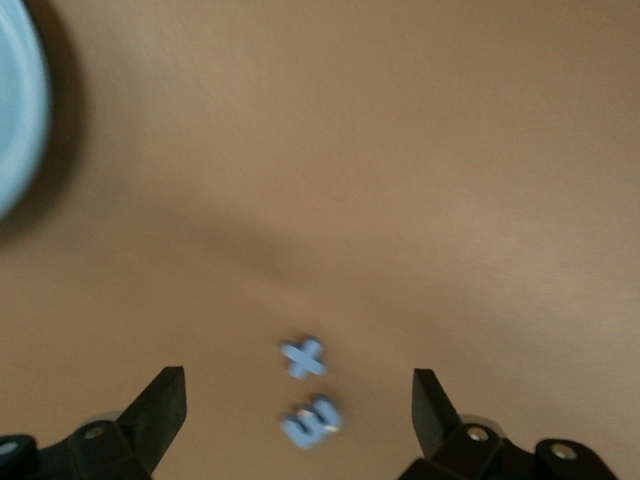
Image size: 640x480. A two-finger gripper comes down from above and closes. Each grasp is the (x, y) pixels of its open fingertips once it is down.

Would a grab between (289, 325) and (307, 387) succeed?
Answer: Yes

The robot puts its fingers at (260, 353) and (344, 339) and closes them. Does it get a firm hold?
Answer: Yes

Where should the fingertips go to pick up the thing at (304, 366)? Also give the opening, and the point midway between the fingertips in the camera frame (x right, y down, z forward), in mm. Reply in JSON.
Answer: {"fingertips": [[299, 328], [306, 382]], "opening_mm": 40, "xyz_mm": [-14, 76, 264]}

